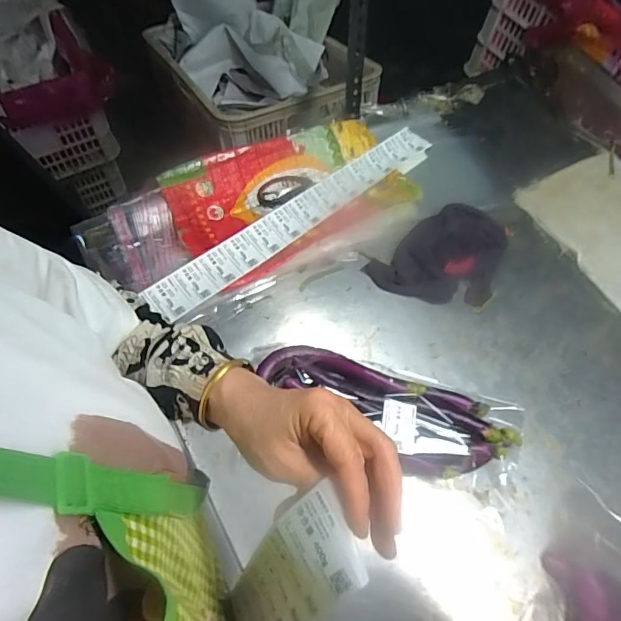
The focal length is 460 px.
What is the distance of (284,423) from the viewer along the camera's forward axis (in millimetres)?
306

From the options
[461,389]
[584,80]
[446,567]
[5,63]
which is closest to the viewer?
[446,567]

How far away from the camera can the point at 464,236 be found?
677 millimetres

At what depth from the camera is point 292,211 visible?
697 mm

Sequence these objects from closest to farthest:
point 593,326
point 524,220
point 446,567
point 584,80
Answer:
1. point 446,567
2. point 593,326
3. point 524,220
4. point 584,80

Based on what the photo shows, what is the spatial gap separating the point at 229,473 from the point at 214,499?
3.3 cm

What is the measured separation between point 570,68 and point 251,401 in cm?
97.7

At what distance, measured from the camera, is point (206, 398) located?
345 mm

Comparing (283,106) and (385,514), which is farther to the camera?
(283,106)

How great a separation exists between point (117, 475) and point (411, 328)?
46.6 centimetres

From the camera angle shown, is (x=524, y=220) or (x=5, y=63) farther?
(x=5, y=63)

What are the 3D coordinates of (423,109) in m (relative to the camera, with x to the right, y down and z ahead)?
(0.206, -0.367, 0.826)

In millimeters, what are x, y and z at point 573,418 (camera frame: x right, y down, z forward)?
(355, 145, 616)

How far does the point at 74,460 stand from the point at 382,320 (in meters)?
0.476

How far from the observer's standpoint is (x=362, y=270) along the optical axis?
2.259ft

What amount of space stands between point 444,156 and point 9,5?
3.628 ft

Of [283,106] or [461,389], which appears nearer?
[461,389]

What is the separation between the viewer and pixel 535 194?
770mm

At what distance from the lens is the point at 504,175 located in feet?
2.616

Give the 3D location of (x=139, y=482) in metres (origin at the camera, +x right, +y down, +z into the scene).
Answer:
(-0.105, 0.105, 0.287)

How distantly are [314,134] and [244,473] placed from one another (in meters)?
0.524

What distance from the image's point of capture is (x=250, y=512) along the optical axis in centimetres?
54.9

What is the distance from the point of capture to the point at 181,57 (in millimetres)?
1061
